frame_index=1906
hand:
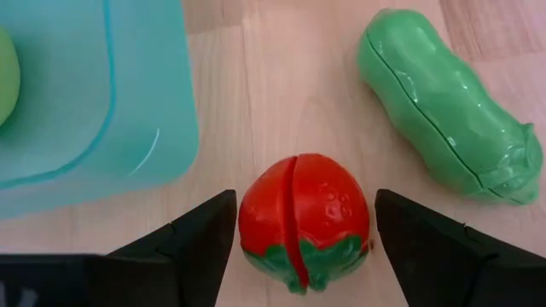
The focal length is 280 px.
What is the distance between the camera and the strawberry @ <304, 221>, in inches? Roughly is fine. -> 3
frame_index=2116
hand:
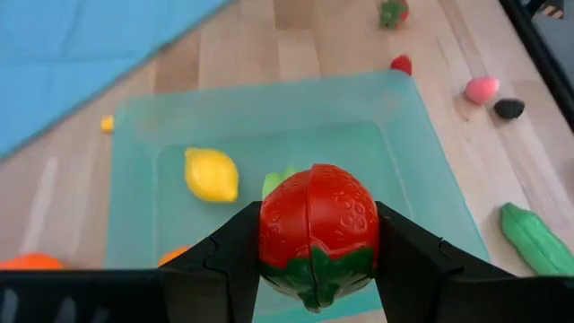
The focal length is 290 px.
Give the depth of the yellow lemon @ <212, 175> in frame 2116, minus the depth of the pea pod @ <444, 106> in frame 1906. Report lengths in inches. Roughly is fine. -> 6
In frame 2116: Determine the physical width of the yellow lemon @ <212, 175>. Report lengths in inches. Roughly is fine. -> 2
